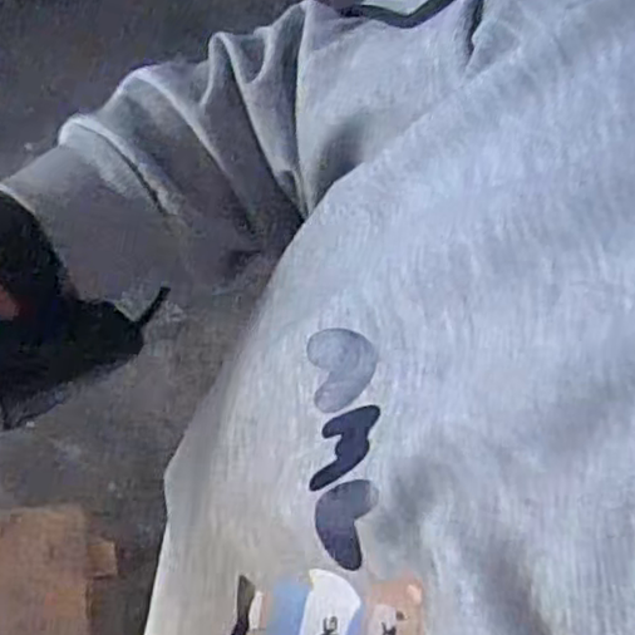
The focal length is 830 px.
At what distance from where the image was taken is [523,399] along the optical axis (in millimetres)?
205

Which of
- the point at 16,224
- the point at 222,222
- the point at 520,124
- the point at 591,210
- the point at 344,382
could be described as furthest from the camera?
the point at 222,222

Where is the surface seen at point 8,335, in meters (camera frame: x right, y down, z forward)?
(-0.128, 0.008, 0.337)

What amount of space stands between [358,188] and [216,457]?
10.7cm

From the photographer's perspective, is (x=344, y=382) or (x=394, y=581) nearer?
(x=394, y=581)

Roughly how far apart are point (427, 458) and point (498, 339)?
0.037 metres

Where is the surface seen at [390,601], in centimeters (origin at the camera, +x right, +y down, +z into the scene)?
(1.9, 7.6, 22.8)

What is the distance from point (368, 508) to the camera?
0.750 feet

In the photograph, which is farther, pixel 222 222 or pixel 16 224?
pixel 222 222

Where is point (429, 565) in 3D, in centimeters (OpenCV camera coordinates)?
(2.8, 6.3, 21.8)

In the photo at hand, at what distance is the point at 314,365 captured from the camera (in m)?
0.268

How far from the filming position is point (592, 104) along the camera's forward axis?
0.221m

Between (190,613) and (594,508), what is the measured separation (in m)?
0.153

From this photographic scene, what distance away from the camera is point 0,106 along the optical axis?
1.497 m

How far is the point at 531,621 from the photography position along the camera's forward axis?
193 millimetres

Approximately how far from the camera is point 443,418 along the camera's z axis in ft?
0.725

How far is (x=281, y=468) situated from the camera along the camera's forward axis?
0.873 feet

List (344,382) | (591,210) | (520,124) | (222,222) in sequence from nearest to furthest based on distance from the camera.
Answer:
(591,210) < (520,124) < (344,382) < (222,222)

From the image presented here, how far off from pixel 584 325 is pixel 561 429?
1.02 inches

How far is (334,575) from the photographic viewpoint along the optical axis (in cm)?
24.4

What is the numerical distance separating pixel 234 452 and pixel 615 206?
0.490 feet

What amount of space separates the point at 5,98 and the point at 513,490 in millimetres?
1507

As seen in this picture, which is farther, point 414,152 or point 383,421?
point 414,152
